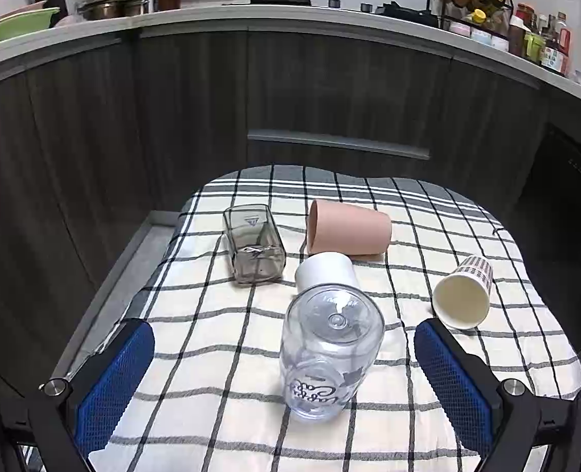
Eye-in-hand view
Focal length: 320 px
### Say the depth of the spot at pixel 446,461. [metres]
0.208m

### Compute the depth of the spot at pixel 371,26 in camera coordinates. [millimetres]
685mm

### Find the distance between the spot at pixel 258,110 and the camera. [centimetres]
88.4cm

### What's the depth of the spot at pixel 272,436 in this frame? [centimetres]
23.2cm

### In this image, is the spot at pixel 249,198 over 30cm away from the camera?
Yes

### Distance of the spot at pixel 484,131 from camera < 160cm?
Yes

